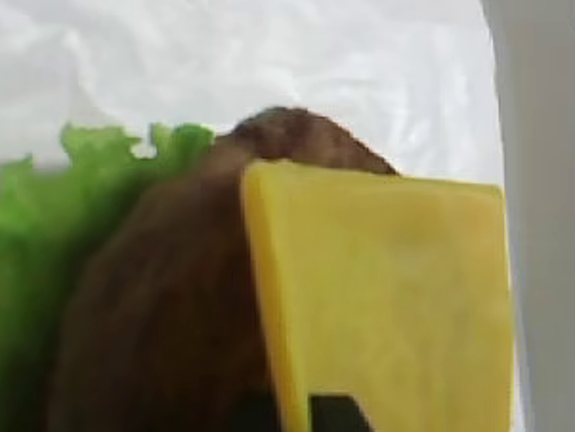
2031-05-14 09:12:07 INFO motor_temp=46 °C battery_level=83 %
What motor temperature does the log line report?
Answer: 46 °C
What depth would a depth sensor at the camera report for the spot at column 83, row 190 in centimeters?
Answer: 13.5 cm.
Please tell me the depth of the spot at column 241, row 270 as seen from the camera. (Unit: centimeters)
Answer: 13.1 cm.
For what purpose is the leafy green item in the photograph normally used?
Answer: It is normally eaten as a fresh ingredient in salads, sandwiches or burgers.
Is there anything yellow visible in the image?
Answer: Yes, there is.
How far does the dark brown round meat patty at column 161, row 369 lie from the point of view of this shot in centimeters?
Answer: 11.9 cm.
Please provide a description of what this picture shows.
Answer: The picture is a close view of a brown patty with green lettuce on the left and a yellow, cheese-like slice on the right, above a crinkled white surface.
